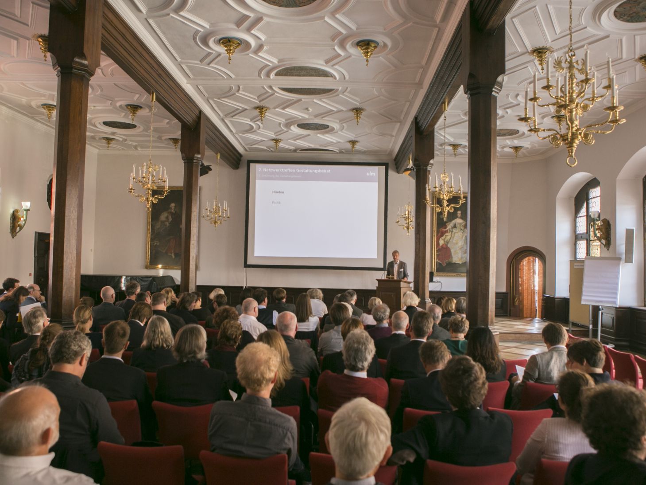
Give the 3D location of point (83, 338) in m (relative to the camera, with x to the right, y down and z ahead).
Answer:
(-1.37, 0.55, 2.98)

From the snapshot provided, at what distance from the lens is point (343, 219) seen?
14690 mm

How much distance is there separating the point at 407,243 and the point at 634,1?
32.2ft

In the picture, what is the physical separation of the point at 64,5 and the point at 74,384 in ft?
14.2

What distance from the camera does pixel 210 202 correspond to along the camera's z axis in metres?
15.9

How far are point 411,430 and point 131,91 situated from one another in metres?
9.35

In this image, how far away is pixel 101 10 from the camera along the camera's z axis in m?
5.87

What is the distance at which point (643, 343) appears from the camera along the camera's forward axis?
34.7ft

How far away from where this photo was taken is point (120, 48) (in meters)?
6.79

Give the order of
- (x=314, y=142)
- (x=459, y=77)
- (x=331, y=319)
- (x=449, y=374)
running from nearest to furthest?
(x=449, y=374) → (x=331, y=319) → (x=459, y=77) → (x=314, y=142)

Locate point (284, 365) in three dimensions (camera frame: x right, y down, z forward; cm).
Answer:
(-26, 85, 360)

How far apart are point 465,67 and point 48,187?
35.4 ft

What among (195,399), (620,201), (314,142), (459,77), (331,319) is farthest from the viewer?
(314,142)

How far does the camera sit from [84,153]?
557 centimetres

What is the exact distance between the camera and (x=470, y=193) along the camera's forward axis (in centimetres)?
595

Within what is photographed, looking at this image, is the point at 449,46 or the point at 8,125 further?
the point at 8,125

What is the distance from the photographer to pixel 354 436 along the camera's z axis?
171 centimetres

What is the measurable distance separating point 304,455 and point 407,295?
14.2 ft

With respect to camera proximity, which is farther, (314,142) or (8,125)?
(314,142)

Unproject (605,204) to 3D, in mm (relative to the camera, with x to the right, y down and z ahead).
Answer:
(6403, -866, 11846)

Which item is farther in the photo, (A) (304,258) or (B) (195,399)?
(A) (304,258)

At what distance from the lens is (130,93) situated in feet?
33.0

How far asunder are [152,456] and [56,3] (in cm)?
495
